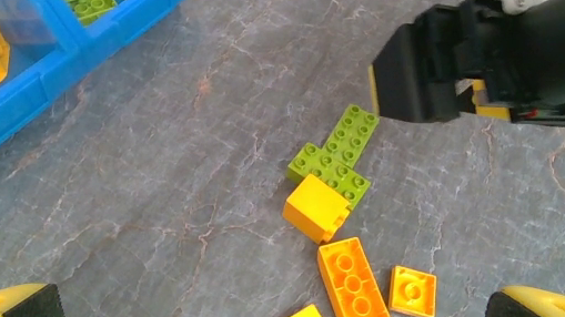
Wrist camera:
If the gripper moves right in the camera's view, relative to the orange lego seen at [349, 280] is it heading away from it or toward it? toward it
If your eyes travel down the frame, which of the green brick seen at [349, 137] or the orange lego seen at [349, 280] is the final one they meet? the orange lego
